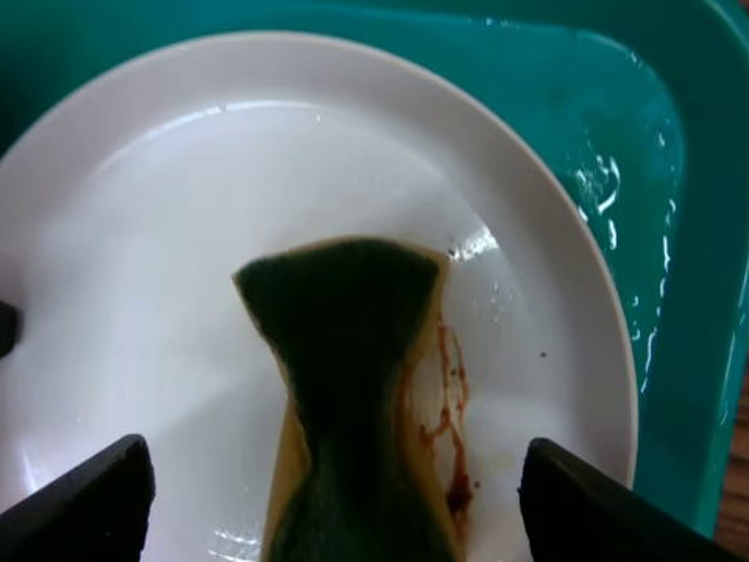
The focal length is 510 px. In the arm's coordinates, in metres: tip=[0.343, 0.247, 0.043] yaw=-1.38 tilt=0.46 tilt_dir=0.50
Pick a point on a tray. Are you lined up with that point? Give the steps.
Tray: pixel (635, 86)
Spot straight below the gripper: (353, 418)
Offset right in the picture: about 0.074 m
Offset up in the picture: about 0.087 m
Picture right, in the arm's axes = (cos(yaw), sin(yaw)) = (cos(-1.38), sin(-1.38)) = (0.190, -0.982)
Picture up, in the arm's axes = (-sin(yaw), cos(yaw)) = (0.982, 0.190)
Move = offset right * picture right + offset up * picture up = 0.074 * (0.190, -0.982) + 0.087 * (0.982, 0.190) = (0.099, -0.056) m
New position = tip + move = (0.343, 0.247) + (0.099, -0.056) = (0.442, 0.191) m
Length of the move = sqrt(0.099^2 + (-0.056)^2) = 0.114 m
Lined up (within 0.02 m)? 0.114 >= 0.02, so no
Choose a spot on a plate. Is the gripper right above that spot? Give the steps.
Plate: pixel (256, 142)
Spot straight below the gripper: (353, 418)
Offset right in the picture: about -0.030 m
Offset up in the picture: about 0.074 m
Picture right, in the arm's axes = (cos(yaw), sin(yaw)) = (cos(-1.38), sin(-1.38)) = (0.190, -0.982)
Picture up, in the arm's axes = (-sin(yaw), cos(yaw)) = (0.982, 0.190)
Move = offset right * picture right + offset up * picture up = -0.030 * (0.190, -0.982) + 0.074 * (0.982, 0.190) = (0.067, 0.044) m
New position = tip + move = (0.343, 0.247) + (0.067, 0.044) = (0.410, 0.291) m
Length of the move = sqrt(0.067^2 + 0.044^2) = 0.080 m
Lined up (within 0.02 m)? 0.080 >= 0.02, so no
